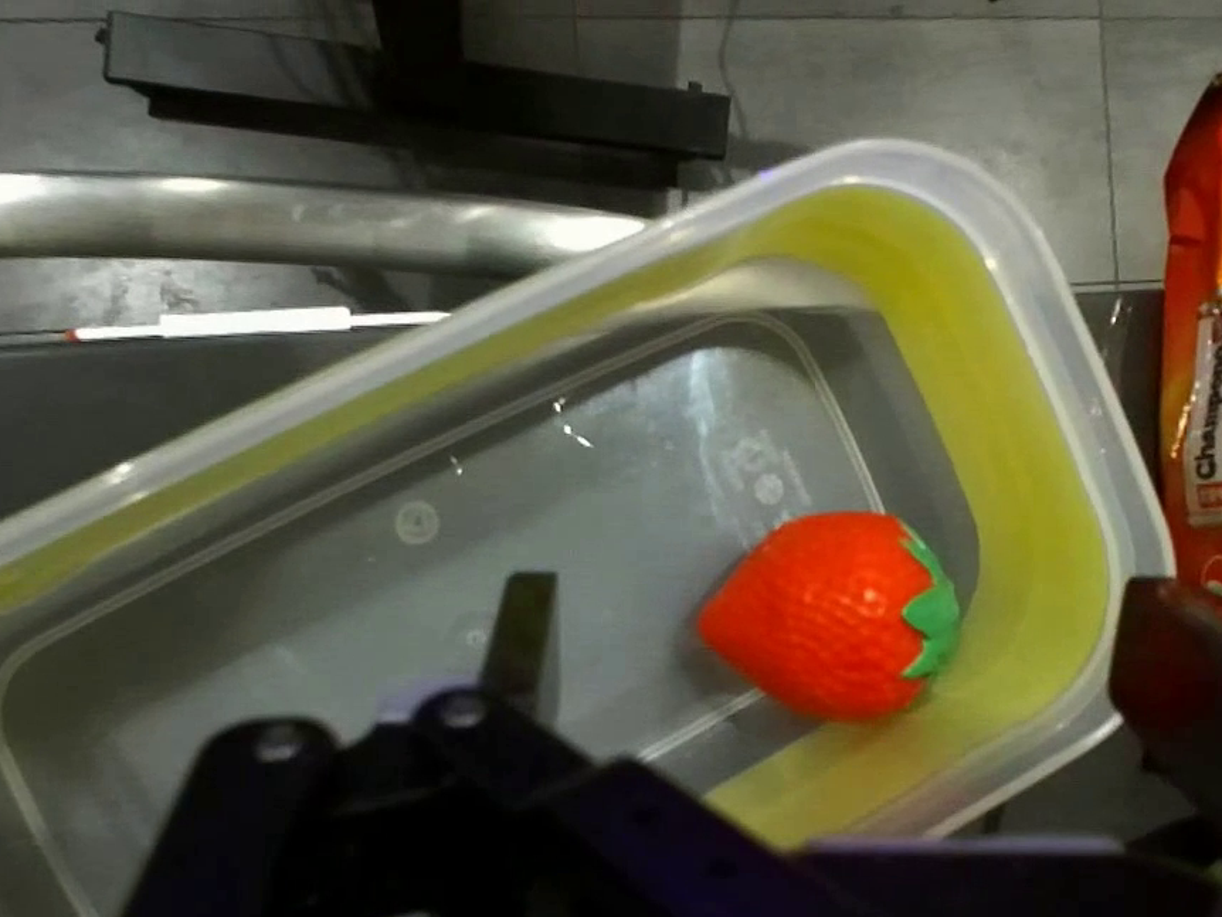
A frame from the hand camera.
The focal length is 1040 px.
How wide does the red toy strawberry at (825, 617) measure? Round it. 4 cm
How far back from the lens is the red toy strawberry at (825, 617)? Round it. 20 cm
